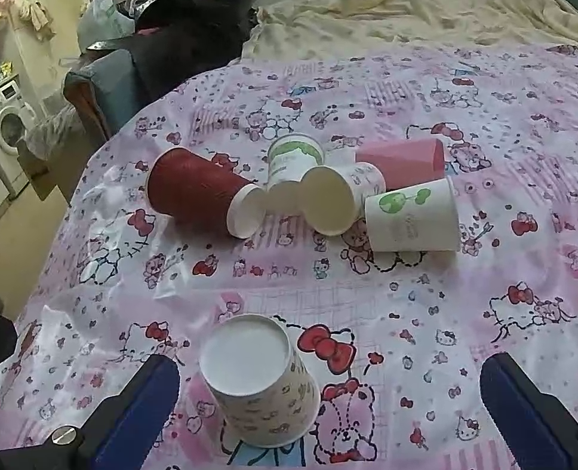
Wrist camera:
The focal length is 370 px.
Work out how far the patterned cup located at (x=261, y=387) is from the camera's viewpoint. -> 17.8 centimetres
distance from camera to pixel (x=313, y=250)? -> 36.8 centimetres
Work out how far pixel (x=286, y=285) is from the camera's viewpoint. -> 34.1 centimetres
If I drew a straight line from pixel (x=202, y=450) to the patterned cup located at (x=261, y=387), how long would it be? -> 9.0 centimetres
